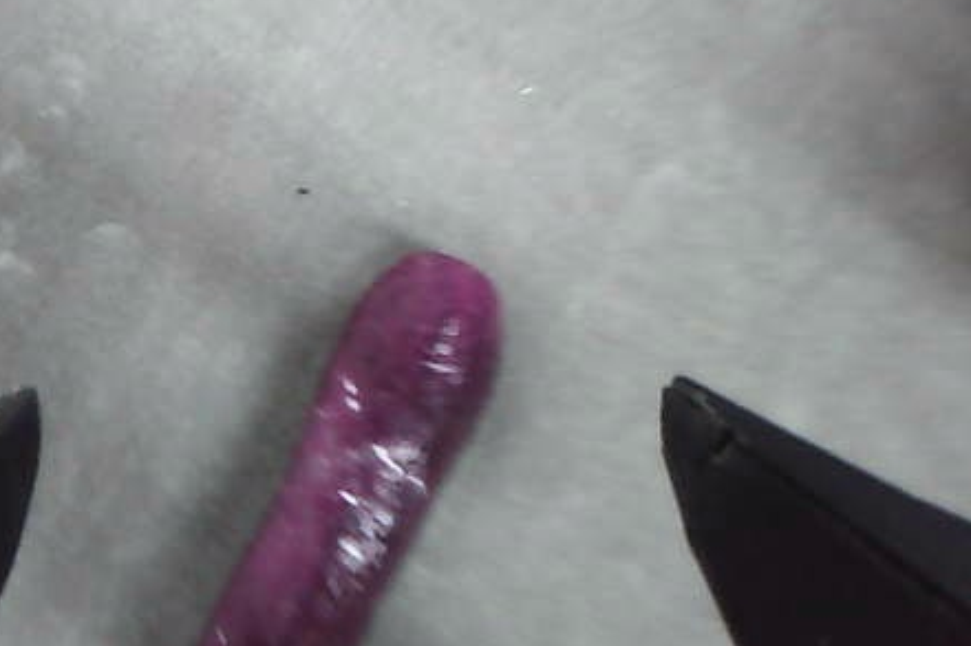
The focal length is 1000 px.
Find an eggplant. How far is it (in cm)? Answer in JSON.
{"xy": [360, 521], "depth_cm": 23.7}
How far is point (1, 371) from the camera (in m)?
0.293
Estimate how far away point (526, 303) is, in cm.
27.6
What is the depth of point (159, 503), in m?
0.276
